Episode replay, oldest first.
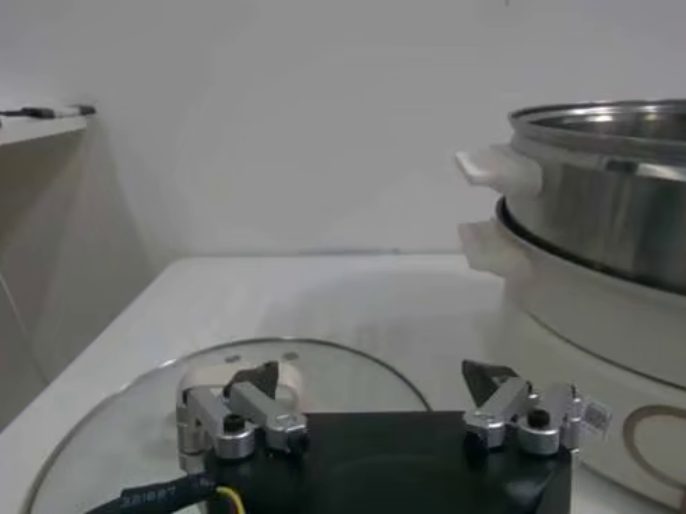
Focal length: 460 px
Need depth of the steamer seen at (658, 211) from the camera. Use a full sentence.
The depth of the steamer seen at (658, 211) is 0.223 meters.

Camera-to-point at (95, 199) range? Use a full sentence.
The camera depth at the point at (95, 199) is 0.671 meters.

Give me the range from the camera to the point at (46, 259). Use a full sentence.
From where the picture was taken, the point at (46, 259) is about 0.708 meters away.

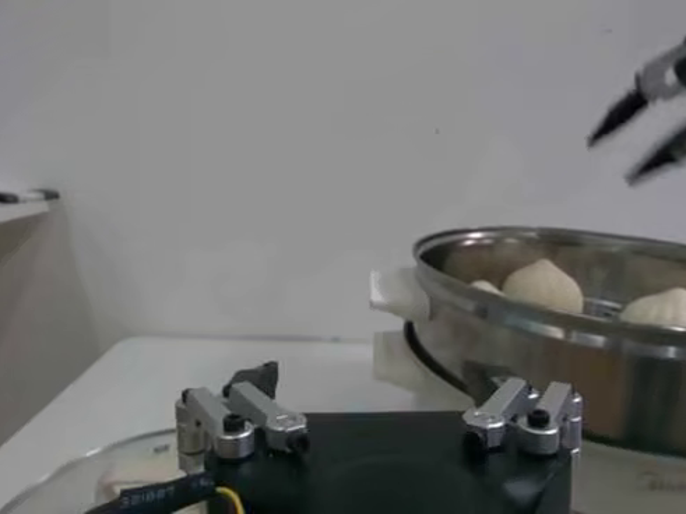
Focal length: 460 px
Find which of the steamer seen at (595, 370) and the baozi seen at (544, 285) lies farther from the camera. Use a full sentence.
From the camera's viewpoint, the farther of the steamer seen at (595, 370) and the baozi seen at (544, 285) is the baozi.

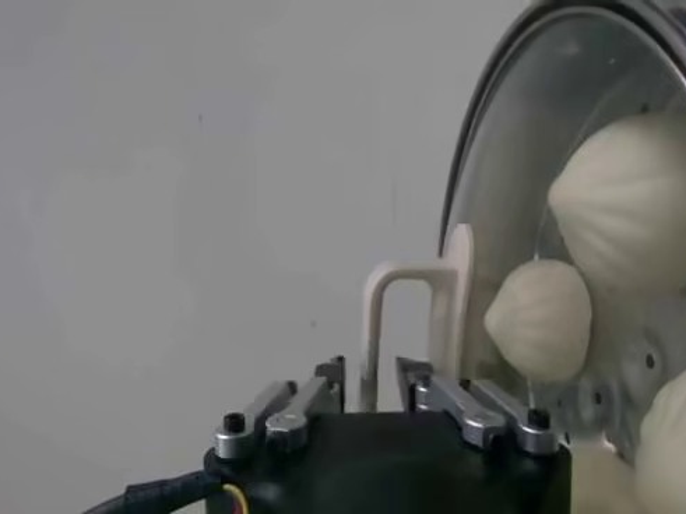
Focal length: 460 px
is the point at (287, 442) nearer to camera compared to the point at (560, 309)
Yes

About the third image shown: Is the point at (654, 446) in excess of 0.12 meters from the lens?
Yes

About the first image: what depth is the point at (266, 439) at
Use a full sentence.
The distance from the camera to the point at (266, 439) is 0.159 meters.

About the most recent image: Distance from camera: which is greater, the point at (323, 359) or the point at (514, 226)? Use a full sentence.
Of the point at (323, 359) and the point at (514, 226), the one farther from the camera is the point at (323, 359).

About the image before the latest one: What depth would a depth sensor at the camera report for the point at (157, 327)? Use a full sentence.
The point at (157, 327) lies at roughly 0.713 meters from the camera.

